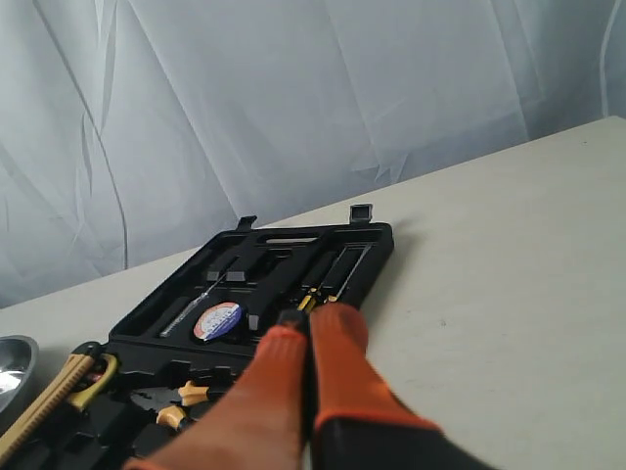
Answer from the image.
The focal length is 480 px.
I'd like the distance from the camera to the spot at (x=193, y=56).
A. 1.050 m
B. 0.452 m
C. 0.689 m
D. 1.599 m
C.
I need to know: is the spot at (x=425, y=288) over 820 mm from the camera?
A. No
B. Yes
A.
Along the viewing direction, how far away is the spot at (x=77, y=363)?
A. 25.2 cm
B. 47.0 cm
B.
